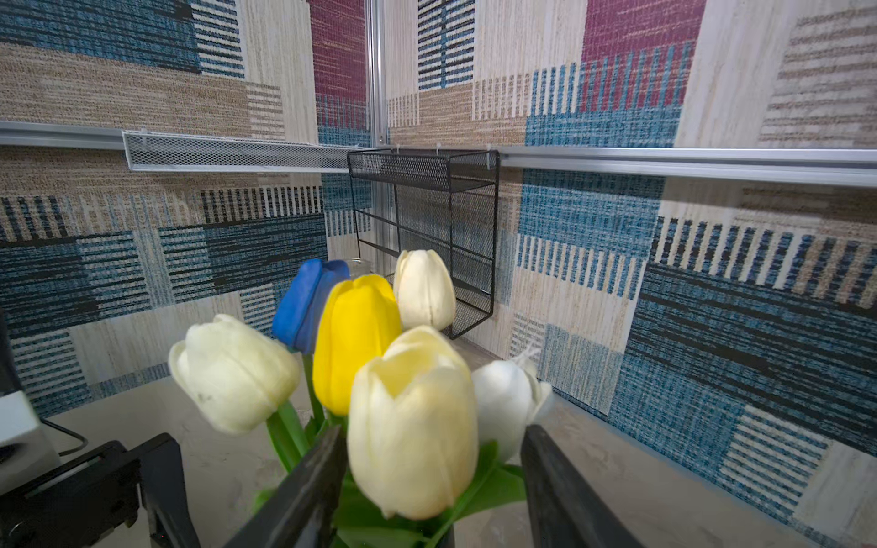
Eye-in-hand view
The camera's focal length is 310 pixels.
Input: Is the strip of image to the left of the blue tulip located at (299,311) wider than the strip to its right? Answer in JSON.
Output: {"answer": "no"}
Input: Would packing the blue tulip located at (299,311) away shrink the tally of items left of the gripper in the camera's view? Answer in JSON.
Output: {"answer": "yes"}
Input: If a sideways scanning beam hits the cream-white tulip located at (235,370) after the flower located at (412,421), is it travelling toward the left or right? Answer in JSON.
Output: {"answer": "left"}
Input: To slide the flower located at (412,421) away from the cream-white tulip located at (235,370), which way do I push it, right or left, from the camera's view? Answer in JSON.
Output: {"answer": "right"}
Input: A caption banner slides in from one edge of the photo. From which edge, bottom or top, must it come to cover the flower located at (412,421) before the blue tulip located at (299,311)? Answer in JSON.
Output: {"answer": "bottom"}
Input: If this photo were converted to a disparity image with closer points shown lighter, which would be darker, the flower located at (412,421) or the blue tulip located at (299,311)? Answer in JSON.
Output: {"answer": "the blue tulip"}
